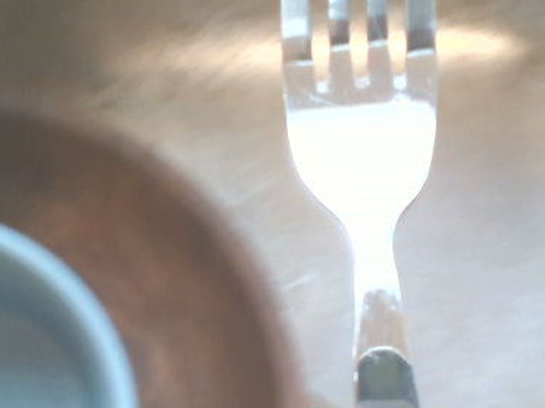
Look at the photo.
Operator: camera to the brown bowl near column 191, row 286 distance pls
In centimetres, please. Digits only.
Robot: 26.2
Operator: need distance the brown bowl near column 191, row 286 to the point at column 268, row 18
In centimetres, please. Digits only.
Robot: 9.8
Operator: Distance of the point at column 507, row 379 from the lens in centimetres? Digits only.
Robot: 29.3
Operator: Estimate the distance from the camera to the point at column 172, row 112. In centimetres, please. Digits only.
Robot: 29.6
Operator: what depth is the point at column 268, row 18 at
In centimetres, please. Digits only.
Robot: 30.2
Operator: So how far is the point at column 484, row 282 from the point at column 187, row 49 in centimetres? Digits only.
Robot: 12.6
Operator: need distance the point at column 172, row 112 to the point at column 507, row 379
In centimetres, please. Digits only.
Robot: 14.0
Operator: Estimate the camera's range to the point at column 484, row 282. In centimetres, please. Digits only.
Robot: 30.1
